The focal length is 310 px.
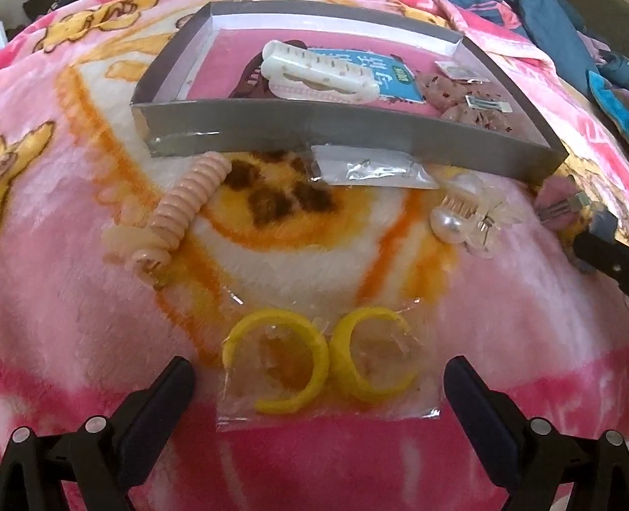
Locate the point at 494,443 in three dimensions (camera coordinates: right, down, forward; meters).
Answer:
(0.051, 0.051, 0.064)

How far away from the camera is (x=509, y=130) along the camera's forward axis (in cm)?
18.6

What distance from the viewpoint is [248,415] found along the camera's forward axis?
0.100 m

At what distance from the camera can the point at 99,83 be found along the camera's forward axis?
198mm

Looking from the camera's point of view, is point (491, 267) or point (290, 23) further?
point (290, 23)

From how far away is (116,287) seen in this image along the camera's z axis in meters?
0.115

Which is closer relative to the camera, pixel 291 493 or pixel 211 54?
pixel 291 493

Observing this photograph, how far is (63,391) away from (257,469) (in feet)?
0.284

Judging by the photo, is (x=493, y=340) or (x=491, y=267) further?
(x=491, y=267)

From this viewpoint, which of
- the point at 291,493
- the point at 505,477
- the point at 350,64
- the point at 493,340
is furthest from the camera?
the point at 350,64

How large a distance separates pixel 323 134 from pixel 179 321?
0.121 m

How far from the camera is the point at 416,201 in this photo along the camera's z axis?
16.1cm

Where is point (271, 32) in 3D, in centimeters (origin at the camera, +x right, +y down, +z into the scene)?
(-4.7, -24.2, 26.8)

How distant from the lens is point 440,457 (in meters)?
0.100

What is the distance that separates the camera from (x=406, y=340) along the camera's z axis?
12.2 centimetres

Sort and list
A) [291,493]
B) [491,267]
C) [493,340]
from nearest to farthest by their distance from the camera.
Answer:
[291,493] → [493,340] → [491,267]

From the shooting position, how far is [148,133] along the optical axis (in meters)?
0.147

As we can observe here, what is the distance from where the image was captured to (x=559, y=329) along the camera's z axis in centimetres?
13.2

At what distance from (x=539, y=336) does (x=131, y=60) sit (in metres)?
0.395

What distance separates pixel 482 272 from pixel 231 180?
0.458 feet

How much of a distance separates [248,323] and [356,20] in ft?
1.135

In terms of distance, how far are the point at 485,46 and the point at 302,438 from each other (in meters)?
0.558

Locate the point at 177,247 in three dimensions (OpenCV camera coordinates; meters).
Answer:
(-0.062, -0.004, 0.130)
